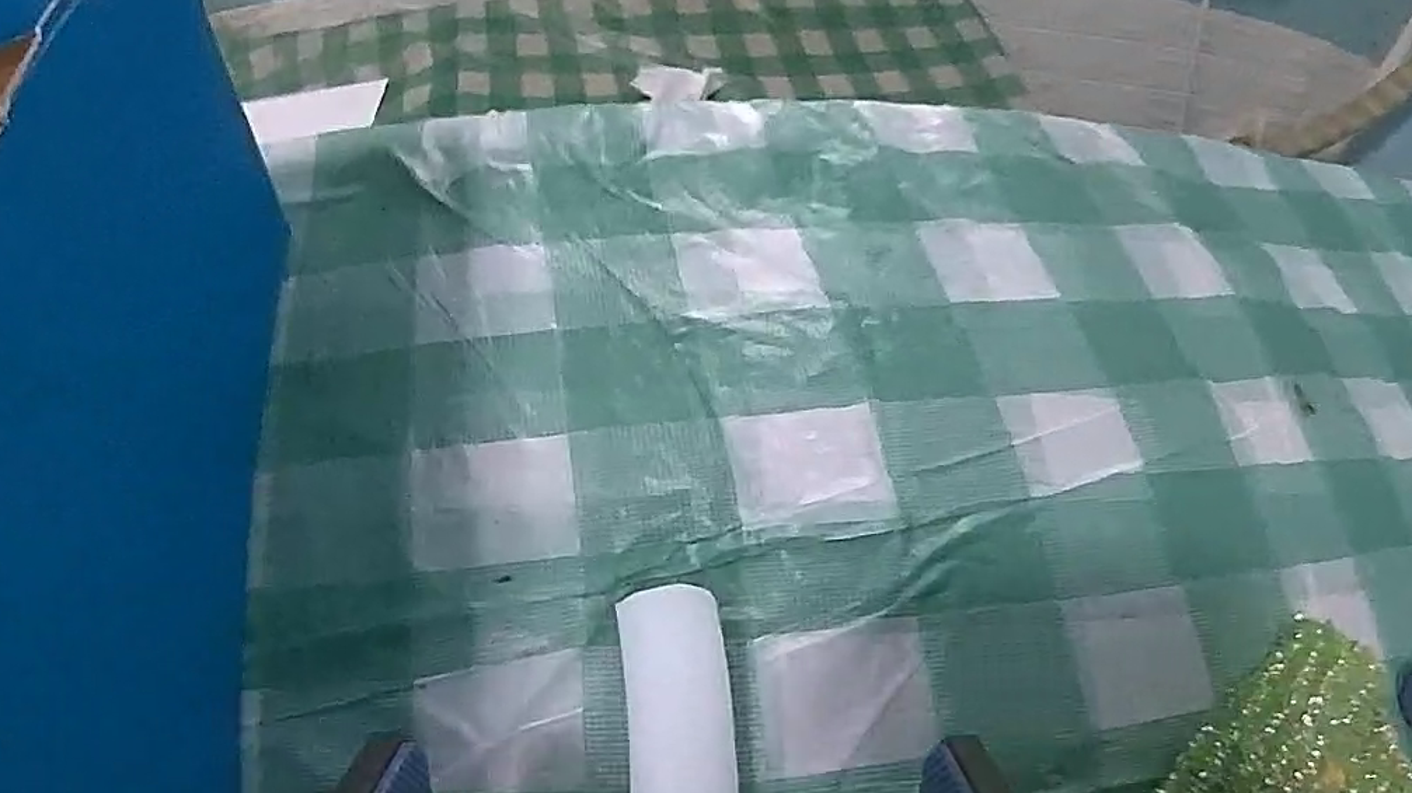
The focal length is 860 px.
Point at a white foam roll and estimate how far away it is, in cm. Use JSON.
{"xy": [679, 767], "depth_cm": 14.6}
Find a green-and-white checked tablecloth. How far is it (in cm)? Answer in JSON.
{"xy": [956, 472], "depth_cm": 18.9}
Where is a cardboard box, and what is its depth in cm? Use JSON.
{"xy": [17, 472], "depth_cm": 8.6}
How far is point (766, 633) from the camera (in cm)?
17.1
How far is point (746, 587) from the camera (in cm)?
17.5
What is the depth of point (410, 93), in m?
0.728
